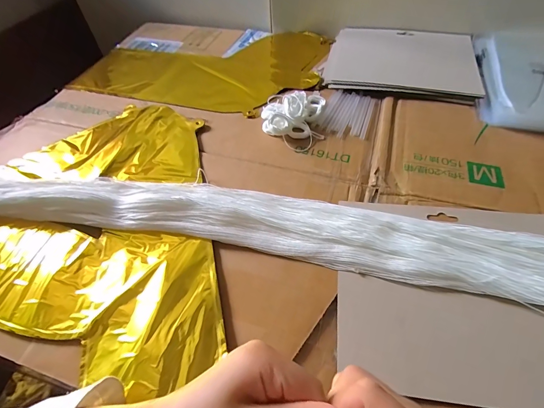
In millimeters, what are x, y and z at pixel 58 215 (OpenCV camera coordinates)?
(-210, 11, 312)

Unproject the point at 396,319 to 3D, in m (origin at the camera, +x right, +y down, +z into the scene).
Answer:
(0.099, 0.091, 0.251)

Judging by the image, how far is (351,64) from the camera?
476mm

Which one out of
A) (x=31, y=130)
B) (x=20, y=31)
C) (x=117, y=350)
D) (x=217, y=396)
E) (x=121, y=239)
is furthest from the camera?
(x=20, y=31)

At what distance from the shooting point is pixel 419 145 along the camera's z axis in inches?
14.51

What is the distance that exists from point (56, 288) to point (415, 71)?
20.03 inches

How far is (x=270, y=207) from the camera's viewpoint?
29.9 cm

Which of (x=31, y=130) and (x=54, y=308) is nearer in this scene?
(x=54, y=308)

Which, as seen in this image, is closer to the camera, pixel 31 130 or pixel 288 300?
pixel 288 300

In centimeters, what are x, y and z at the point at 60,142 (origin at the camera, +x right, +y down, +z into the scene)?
(-26.8, -7.9, 40.3)

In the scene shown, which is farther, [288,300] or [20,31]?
[20,31]

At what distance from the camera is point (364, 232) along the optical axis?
278 mm

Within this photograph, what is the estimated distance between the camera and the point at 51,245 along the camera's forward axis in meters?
0.30

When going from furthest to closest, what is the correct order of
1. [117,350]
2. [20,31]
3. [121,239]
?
[20,31] > [121,239] > [117,350]

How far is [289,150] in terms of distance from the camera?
37.3cm

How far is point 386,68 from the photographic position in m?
0.47

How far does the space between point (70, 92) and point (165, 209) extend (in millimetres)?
326

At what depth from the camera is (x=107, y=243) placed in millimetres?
302

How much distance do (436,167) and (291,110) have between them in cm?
17.6

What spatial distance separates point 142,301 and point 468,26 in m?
0.62

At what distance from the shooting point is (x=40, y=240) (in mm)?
306

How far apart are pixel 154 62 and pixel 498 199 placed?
1.706ft

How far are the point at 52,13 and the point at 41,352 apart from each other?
2.847ft
